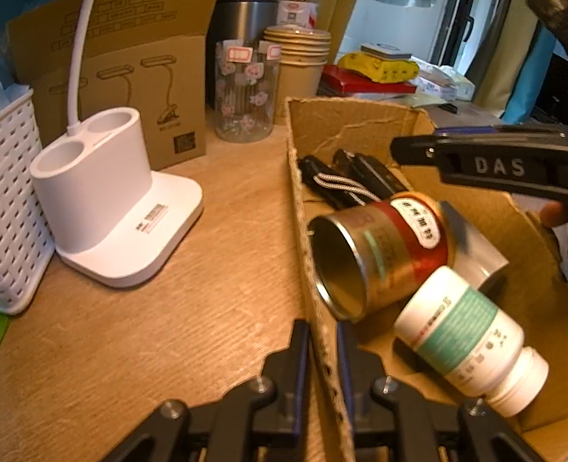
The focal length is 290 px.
the point at column 445, row 146 distance from viewpoint	0.096 metres.
the point at column 155, row 262 distance from viewpoint	0.161 metres.
the point at column 417, row 21 distance from viewpoint	1.440 metres.
the point at column 380, row 157 distance from viewpoint	0.255 metres.
